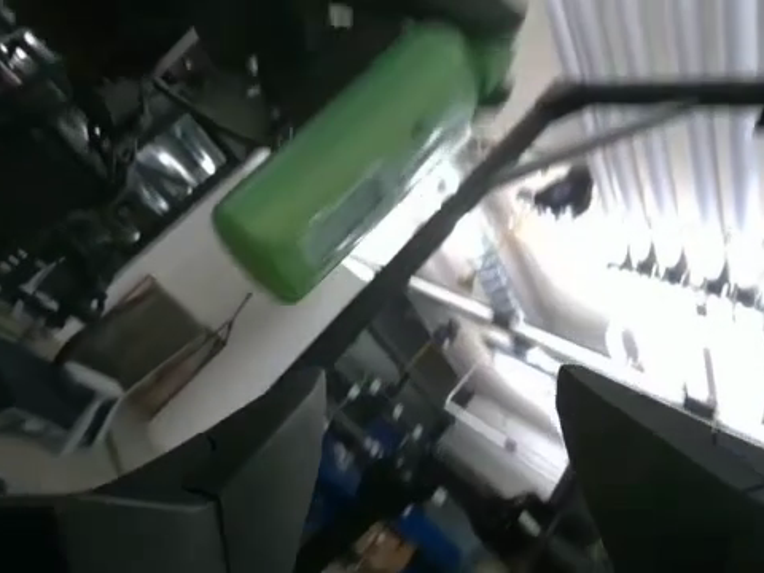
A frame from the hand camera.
Find the depth of the green Pert bottle at (296, 215).
1. 118 millimeters
2. 73 millimeters
3. 45 millimeters
4. 191 millimeters
-> 1
width of the green Pert bottle at (296, 215)?
1. 50 millimeters
2. 29 millimeters
3. 86 millimeters
4. 148 millimeters
-> 2
